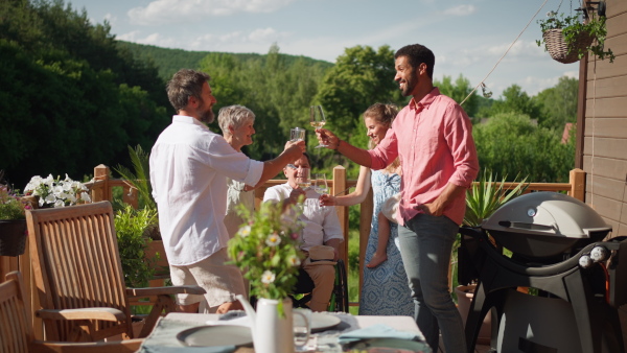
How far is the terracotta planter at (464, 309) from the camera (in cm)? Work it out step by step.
Edges: (465, 285), (487, 345)
True size ≈ 41.2 cm
Apparent size = √((487 − 465)² + (345 − 285)²) = 64 px
Focal length ≈ 710 px
Depth = focal length × true size ÷ apparent size = 710 × 41.2 ÷ 64 = 457.1 cm
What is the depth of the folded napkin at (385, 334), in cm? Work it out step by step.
Edges: (338, 338), (418, 335)
True size ≈ 23.4 cm
Apparent size = √((418 − 338)² + (338 − 335)²) = 80 px
Depth = focal length × true size ÷ apparent size = 710 × 23.4 ÷ 80 = 207.7 cm
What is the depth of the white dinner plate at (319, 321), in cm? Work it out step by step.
Edges: (293, 317), (340, 322)
True size ≈ 14.8 cm
Apparent size = √((340 − 293)² + (322 − 317)²) = 47 px
Depth = focal length × true size ÷ apparent size = 710 × 14.8 ÷ 47 = 223.6 cm
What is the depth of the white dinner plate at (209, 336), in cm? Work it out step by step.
Edges: (176, 335), (251, 335)
True size ≈ 22.0 cm
Apparent size = 251 − 176 = 75 px
Depth = focal length × true size ÷ apparent size = 710 × 22.0 ÷ 75 = 208.3 cm
